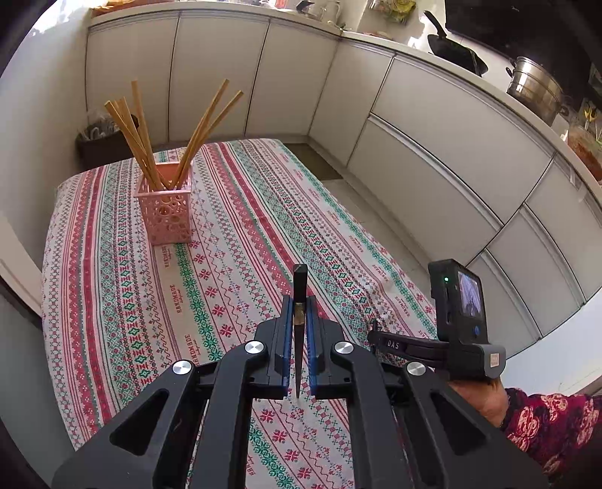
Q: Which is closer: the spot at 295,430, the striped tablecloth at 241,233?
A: spot at 295,430
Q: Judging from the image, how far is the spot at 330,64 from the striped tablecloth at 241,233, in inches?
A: 44.9
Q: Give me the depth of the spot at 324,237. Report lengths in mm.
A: 404
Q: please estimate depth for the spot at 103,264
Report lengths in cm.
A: 24.4
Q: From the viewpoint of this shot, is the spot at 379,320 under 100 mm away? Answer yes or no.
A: no
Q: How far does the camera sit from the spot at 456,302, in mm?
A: 164
